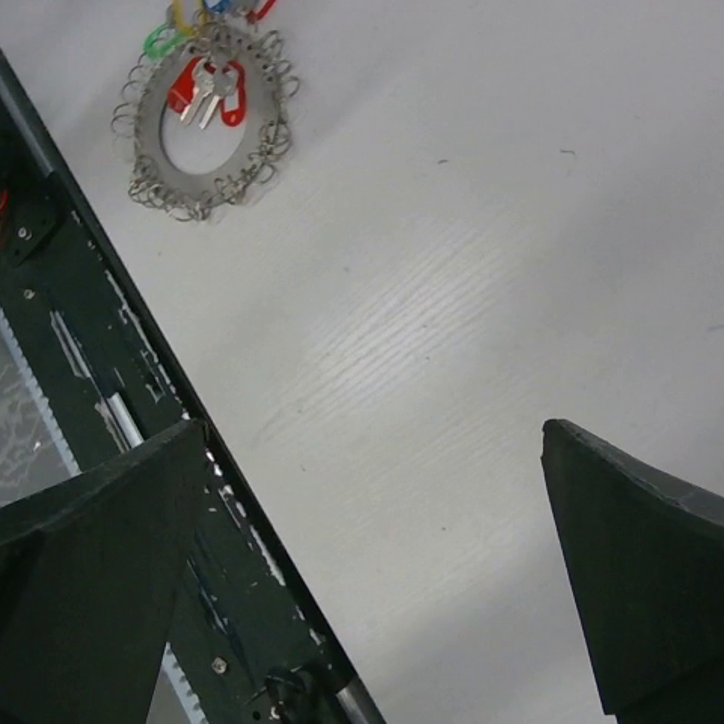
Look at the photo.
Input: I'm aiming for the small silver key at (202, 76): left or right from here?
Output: Pretty sure it's left.
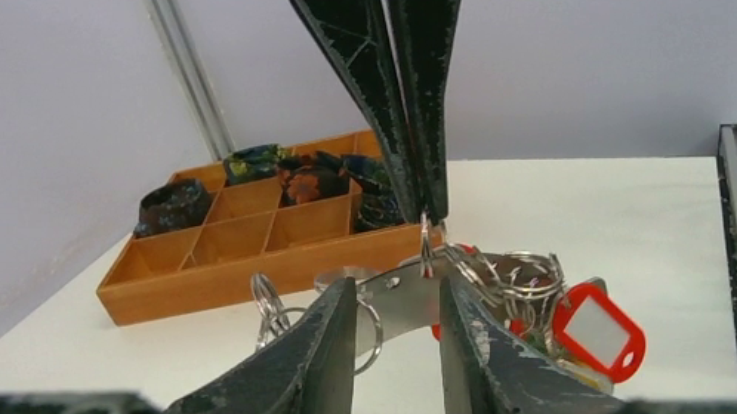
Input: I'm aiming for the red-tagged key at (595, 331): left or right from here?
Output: Pretty sure it's right.
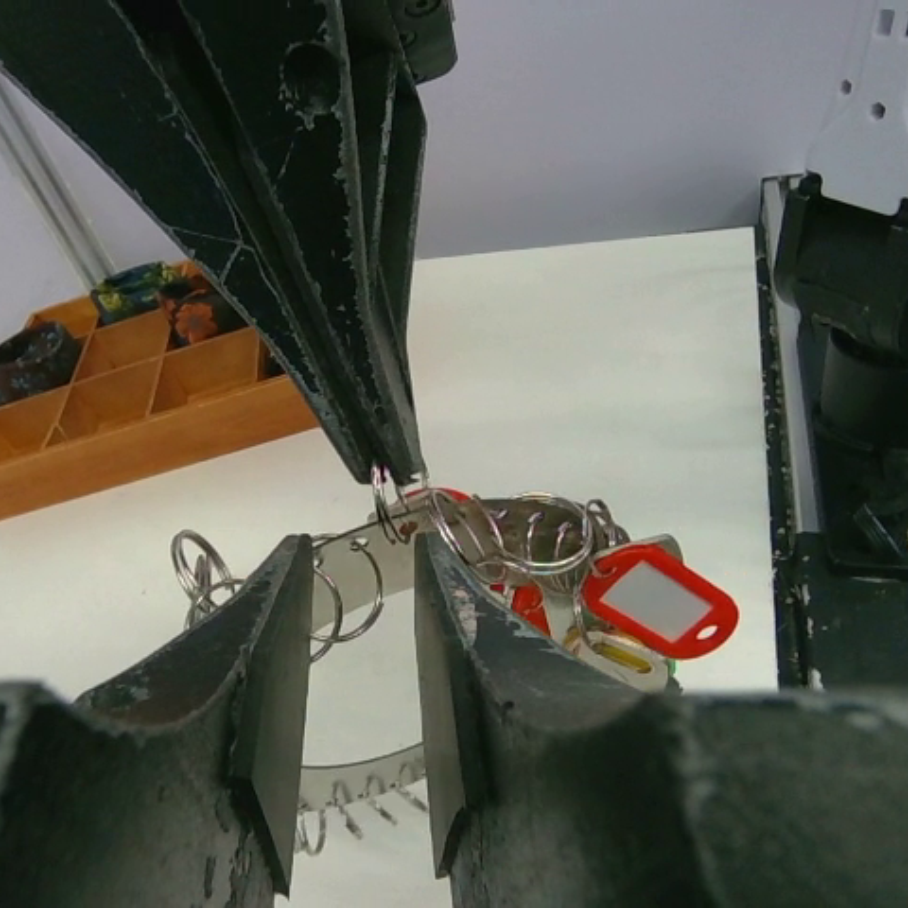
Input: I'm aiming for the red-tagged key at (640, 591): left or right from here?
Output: Pretty sure it's right.
